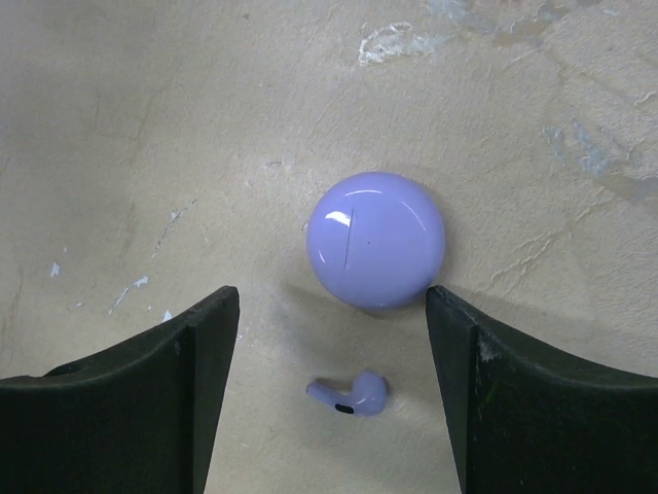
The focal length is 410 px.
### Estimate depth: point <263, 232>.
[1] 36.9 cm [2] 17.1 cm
2

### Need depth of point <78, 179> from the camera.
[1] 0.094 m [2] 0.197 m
2

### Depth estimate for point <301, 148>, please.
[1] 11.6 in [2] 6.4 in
2

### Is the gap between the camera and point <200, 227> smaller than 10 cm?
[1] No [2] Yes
1

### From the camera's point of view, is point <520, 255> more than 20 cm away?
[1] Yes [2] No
2

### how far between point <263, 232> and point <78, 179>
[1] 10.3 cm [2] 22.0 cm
1

